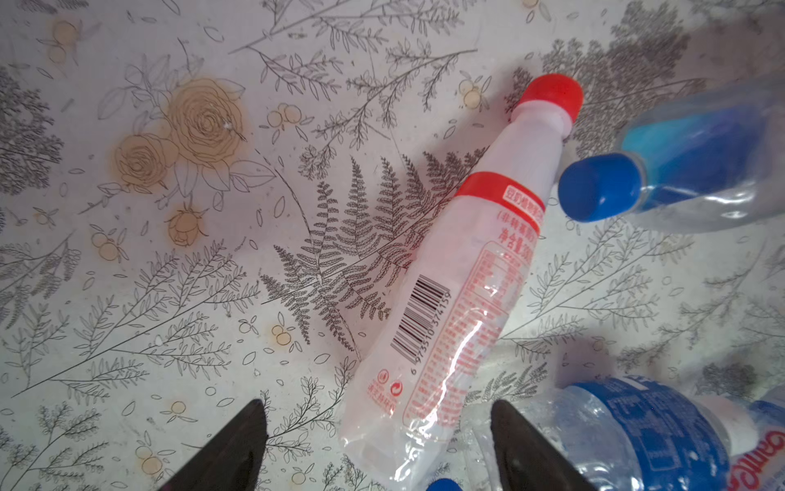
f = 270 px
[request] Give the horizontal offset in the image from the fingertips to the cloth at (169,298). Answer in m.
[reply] left 0.127 meters
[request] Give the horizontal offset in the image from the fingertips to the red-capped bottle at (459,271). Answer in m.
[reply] right 0.034 meters
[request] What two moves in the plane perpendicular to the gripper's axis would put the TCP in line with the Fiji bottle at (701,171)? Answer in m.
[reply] right 0.152 meters and up 0.062 meters
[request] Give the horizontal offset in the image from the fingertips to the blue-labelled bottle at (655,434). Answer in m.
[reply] right 0.138 meters
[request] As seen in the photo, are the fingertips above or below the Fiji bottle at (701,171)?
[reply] below
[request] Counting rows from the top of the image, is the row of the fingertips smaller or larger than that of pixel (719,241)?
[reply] larger
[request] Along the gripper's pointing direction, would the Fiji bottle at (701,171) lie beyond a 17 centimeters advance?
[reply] no
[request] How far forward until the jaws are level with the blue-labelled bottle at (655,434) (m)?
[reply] about 0.023 meters
